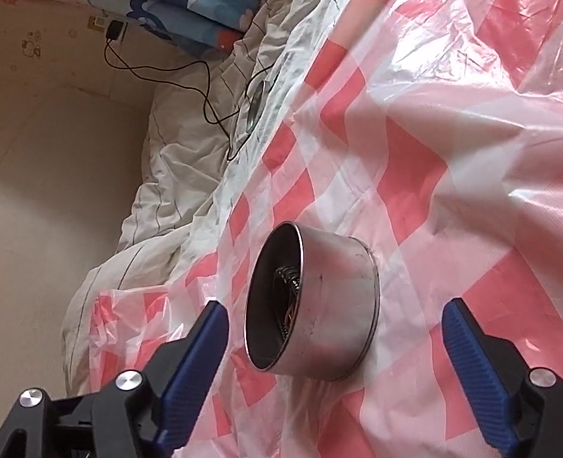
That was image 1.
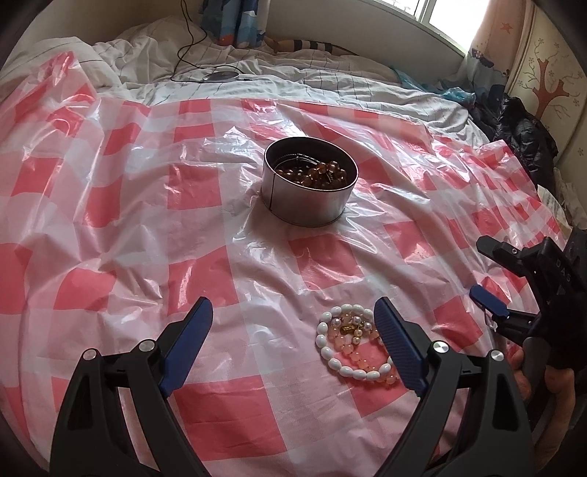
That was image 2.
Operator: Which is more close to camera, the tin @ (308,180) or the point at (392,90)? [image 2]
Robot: the tin @ (308,180)
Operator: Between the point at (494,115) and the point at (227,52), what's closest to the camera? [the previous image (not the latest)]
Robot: the point at (494,115)
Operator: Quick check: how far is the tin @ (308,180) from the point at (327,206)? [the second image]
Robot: 3.4cm
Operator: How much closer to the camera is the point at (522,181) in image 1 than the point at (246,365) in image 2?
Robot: 2.3cm
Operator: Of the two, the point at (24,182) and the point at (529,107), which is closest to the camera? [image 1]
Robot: the point at (529,107)
